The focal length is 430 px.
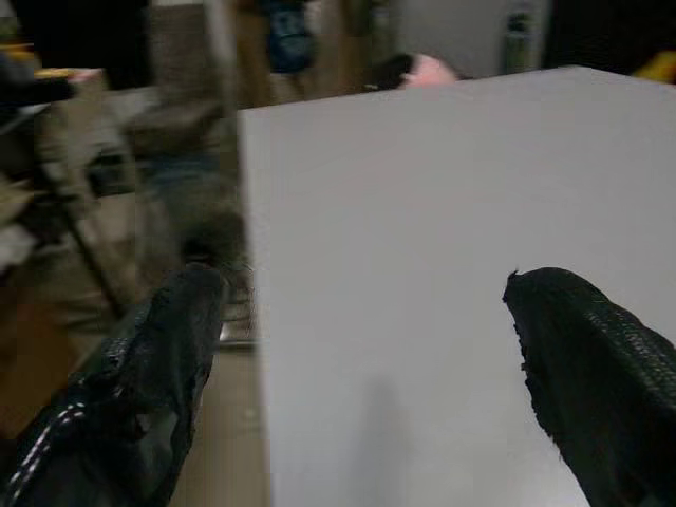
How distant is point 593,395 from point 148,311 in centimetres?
7.5

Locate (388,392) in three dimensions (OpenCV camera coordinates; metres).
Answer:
(0.026, 0.074, 0.222)

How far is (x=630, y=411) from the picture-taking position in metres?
0.063

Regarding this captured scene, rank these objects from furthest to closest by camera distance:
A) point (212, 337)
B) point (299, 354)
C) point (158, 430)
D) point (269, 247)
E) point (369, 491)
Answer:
point (269, 247), point (299, 354), point (369, 491), point (212, 337), point (158, 430)

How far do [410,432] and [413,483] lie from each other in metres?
0.025

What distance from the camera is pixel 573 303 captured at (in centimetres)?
7.6

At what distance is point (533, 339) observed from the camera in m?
0.089

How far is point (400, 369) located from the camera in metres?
0.234

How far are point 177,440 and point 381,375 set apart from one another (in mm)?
173

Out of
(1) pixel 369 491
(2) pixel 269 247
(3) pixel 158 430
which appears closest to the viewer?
(3) pixel 158 430

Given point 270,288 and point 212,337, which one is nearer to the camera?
point 212,337

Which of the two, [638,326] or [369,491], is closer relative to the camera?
[638,326]

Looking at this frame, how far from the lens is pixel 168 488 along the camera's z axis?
70 mm

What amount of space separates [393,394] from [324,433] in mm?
40

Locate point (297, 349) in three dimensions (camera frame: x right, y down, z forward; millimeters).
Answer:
(-25, 60, 261)

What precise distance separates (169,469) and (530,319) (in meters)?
0.074

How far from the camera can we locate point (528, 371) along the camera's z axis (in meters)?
0.092

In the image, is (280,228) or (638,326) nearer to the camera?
(638,326)

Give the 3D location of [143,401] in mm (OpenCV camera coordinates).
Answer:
(-29, 22, 63)

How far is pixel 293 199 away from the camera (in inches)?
17.58

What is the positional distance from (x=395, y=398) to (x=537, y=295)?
0.148 meters

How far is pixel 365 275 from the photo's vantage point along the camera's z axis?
0.315 meters

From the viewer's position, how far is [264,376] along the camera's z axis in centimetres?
24.6
